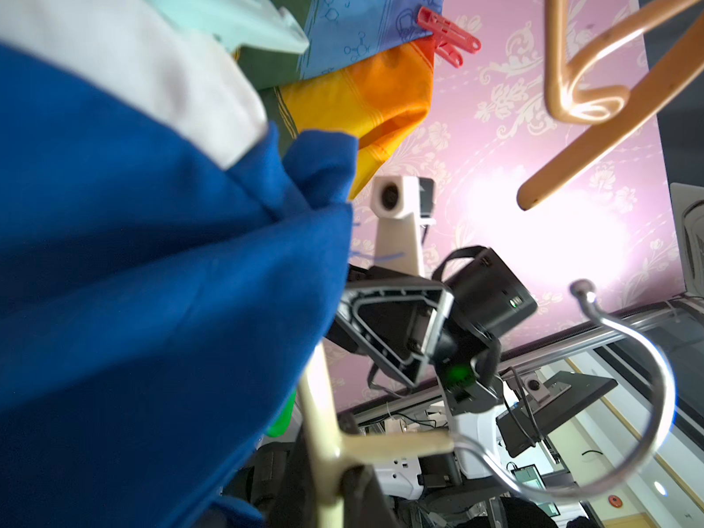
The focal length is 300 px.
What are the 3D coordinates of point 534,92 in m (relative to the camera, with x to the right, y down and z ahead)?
(0.331, -0.295, 0.568)

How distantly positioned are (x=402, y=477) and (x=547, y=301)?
0.506 m

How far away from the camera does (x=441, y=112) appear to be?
1.896ft

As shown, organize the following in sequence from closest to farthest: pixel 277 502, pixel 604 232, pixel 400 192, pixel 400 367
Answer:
1. pixel 277 502
2. pixel 400 367
3. pixel 400 192
4. pixel 604 232

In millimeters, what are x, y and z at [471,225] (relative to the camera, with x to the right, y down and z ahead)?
(253, -78, 659)

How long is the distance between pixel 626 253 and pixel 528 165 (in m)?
0.292

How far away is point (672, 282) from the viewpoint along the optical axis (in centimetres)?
70.4

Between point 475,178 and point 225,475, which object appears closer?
point 225,475

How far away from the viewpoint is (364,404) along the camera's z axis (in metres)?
0.837

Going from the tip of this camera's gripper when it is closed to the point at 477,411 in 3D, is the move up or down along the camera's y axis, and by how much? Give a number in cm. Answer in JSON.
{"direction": "down", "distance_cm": 8.9}

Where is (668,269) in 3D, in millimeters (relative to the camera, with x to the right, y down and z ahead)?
(674, 11, 693)

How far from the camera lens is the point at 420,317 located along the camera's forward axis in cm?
19.6

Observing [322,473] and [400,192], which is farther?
[400,192]

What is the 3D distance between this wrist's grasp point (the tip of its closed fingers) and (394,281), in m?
0.105

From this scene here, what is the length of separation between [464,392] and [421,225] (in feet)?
0.561

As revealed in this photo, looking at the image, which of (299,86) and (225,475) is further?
(299,86)

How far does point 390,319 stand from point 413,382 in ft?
0.129

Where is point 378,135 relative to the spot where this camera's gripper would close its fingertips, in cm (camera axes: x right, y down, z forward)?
(2.9, -15.2, 15.8)

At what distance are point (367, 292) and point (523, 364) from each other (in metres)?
0.733

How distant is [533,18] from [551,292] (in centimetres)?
51.2

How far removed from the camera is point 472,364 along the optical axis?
0.303 metres

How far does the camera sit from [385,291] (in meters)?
0.183

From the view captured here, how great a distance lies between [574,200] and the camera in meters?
0.639

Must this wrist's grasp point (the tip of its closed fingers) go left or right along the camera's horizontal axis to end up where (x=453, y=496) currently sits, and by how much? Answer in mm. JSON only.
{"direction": "right", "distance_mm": 152}

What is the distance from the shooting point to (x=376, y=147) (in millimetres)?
249

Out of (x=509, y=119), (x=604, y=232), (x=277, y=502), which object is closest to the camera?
(x=277, y=502)

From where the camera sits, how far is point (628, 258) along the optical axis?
0.684m
